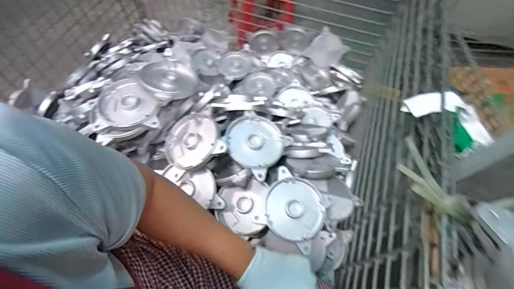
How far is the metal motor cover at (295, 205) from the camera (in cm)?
61.6
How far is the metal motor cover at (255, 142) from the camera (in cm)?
66.4
